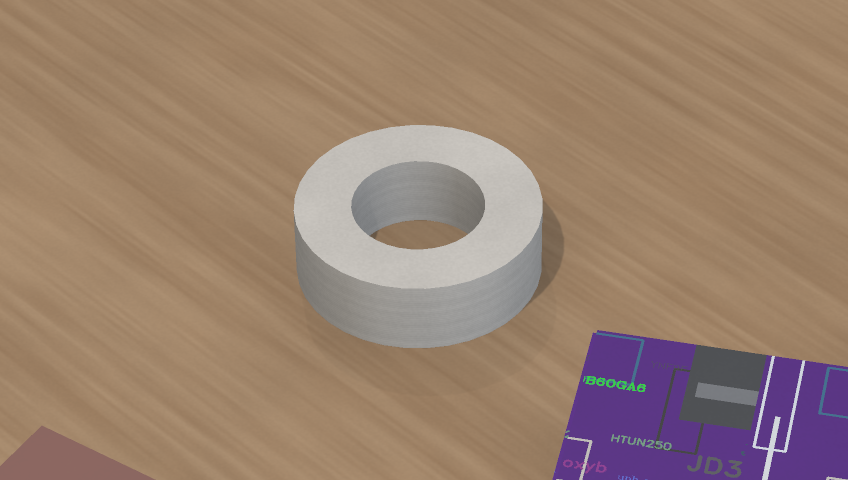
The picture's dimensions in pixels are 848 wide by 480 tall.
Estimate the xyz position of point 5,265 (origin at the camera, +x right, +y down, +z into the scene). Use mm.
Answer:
(-102, 6, 790)

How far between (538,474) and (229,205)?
0.390ft

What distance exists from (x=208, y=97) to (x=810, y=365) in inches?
7.57

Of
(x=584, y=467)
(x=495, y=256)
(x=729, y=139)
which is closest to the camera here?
(x=584, y=467)

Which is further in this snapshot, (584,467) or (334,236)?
(334,236)

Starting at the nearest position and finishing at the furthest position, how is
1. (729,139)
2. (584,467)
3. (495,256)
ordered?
(584,467), (495,256), (729,139)

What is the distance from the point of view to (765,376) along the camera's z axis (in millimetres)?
721

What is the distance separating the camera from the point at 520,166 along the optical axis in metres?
0.786

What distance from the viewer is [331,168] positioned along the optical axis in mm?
786

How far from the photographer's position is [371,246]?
76.5cm

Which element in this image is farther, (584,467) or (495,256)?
(495,256)

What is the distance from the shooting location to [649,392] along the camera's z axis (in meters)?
0.718

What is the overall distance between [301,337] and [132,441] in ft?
0.167

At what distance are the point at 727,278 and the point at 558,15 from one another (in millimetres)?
110

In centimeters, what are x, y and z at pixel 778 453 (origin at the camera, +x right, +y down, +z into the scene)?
(7.7, 4.6, 70.3)

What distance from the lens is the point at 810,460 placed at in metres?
0.701

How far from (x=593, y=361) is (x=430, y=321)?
0.052m

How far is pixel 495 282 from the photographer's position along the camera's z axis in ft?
2.496

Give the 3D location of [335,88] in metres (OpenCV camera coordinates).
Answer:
(-0.023, -0.039, 0.839)

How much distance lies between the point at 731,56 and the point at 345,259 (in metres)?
0.140

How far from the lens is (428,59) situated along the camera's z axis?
0.848 m

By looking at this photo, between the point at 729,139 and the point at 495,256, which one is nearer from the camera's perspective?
the point at 495,256

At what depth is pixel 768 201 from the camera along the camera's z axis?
0.804 m
